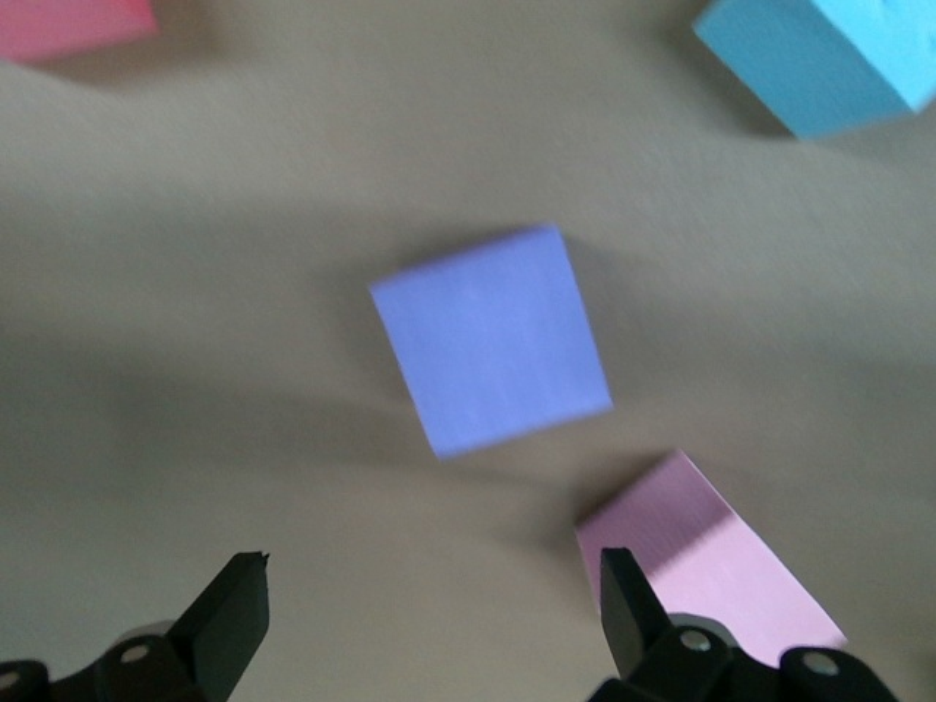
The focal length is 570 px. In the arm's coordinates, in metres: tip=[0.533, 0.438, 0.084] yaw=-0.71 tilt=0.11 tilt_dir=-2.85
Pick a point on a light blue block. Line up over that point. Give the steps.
Light blue block: pixel (486, 322)
Going straight down, the gripper lands at: (455, 450)
Offset right in the image ~ 0.015 m
Offset up in the image ~ 0.066 m
Image right, in the arm's axes = (cos(yaw), sin(yaw)) = (cos(-0.71), sin(-0.71)) = (0.758, -0.652)
Image up, in the arm's axes = (-sin(yaw), cos(yaw)) = (0.652, 0.758)
Move = offset right * image right + offset up * image up = 0.015 * (0.758, -0.652) + 0.066 * (0.652, 0.758) = (0.054, 0.040) m
Target = tip + move = (0.533, 0.438) + (0.054, 0.040) = (0.587, 0.478) m
Distance to move = sqrt(0.054**2 + 0.040**2) = 0.067 m
Lined up to begin with (within 0.02 m)? 0.067 >= 0.02, so no
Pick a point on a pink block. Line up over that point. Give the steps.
Pink block: pixel (707, 563)
Going straight down, the gripper lands at: (455, 450)
Offset right in the image ~ 0.090 m
Offset up in the image ~ -0.019 m
Image right, in the arm's axes = (cos(yaw), sin(yaw)) = (cos(-0.71), sin(-0.71)) = (0.758, -0.652)
Image up, in the arm's axes = (-sin(yaw), cos(yaw)) = (0.652, 0.758)
Move = offset right * image right + offset up * image up = 0.090 * (0.758, -0.652) + (-0.019) * (0.652, 0.758) = (0.056, -0.073) m
Target = tip + move = (0.533, 0.438) + (0.056, -0.073) = (0.589, 0.365) m
Distance to move = sqrt(0.056**2 + (-0.073)**2) = 0.092 m
Lined up to begin with (within 0.02 m)? 0.092 >= 0.02, so no
